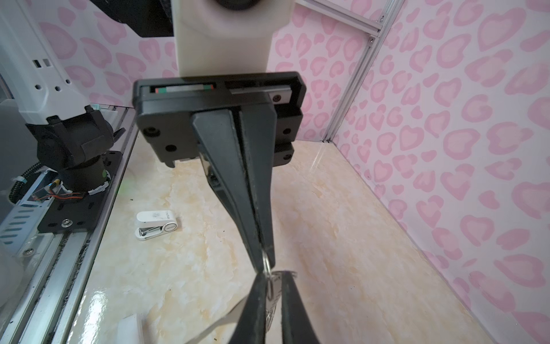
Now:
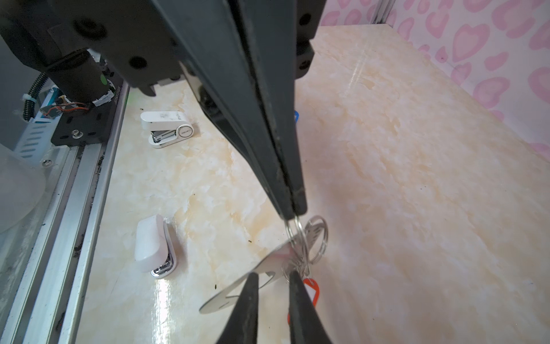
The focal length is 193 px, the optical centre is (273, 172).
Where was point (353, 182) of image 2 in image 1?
[303, 281]
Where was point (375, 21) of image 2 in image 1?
[325, 138]
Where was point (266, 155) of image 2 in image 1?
moved
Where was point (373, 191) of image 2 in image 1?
[316, 290]
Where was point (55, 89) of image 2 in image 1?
[49, 171]
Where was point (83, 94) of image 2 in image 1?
[83, 186]
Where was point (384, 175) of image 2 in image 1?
[325, 276]
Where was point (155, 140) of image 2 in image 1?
[141, 233]
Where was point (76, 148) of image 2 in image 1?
[60, 235]
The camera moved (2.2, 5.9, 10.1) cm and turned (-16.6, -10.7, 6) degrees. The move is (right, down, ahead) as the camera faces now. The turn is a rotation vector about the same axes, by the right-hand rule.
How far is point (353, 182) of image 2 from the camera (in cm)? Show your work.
Match in image 1: (303, 281)
Lens distortion: small, but non-square pixels can throw off triangulation
Estimated depth ≈ 28.9 cm
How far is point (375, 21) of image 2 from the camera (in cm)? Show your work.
Match in image 1: (325, 138)
Lens distortion: small, but non-square pixels can throw off triangulation
Estimated depth ≈ 65.3 cm
